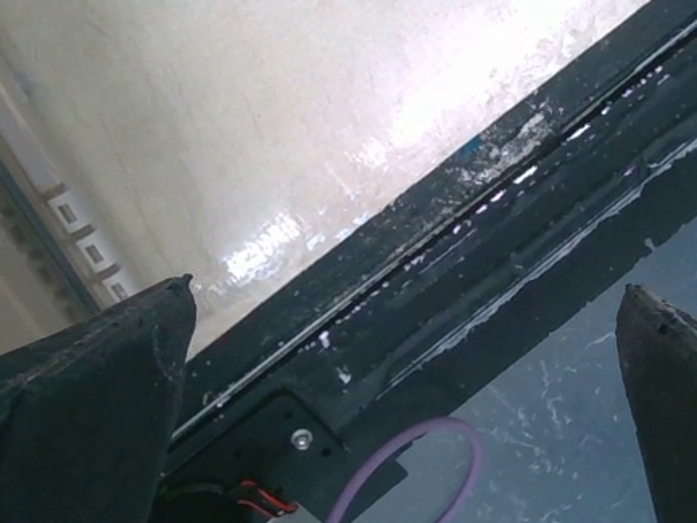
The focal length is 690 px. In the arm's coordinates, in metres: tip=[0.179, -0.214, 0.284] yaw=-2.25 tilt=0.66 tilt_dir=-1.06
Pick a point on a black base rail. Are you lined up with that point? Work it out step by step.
Black base rail: at (652, 111)
Going straight down, the gripper lands at: (293, 118)
Gap right in the picture ≈ 0.241 m
Gap up in the picture ≈ -0.004 m
Picture right, in the arm's axes = (cos(yaw), sin(yaw)) = (cos(-2.25), sin(-2.25)) = (-0.628, -0.778)
Picture up, in the arm's axes = (-sin(yaw), cos(yaw)) = (0.778, -0.628)
Move = gap right × picture right + gap up × picture up = 0.241 × (-0.628, -0.778) + (-0.004) × (0.778, -0.628) = (-0.154, -0.185) m
New position = tip + move = (0.179, -0.214) + (-0.154, -0.185) = (0.025, -0.399) m
Distance to move = √((-0.154)² + (-0.185)²) = 0.241 m
Lined up (within 0.02 m)? 0.241 ≥ 0.02, so no
